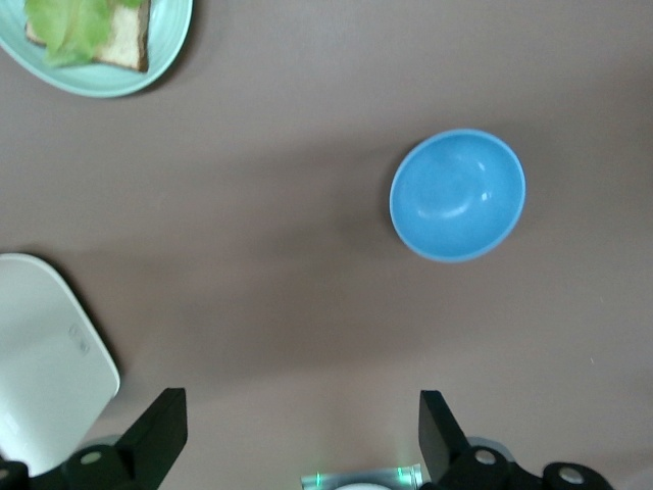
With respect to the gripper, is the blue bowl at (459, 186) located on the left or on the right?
right
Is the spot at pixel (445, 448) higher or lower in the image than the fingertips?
lower
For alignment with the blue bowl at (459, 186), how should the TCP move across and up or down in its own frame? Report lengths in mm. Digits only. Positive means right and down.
150, -107
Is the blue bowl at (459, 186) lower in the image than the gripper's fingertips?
no
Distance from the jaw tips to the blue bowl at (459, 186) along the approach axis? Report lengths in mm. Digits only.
271
